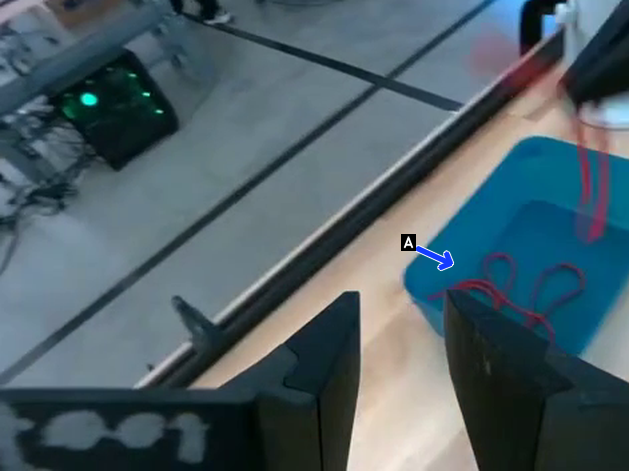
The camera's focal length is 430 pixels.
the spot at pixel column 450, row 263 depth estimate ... 355 millimetres
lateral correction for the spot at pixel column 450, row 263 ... Right 58 millimetres
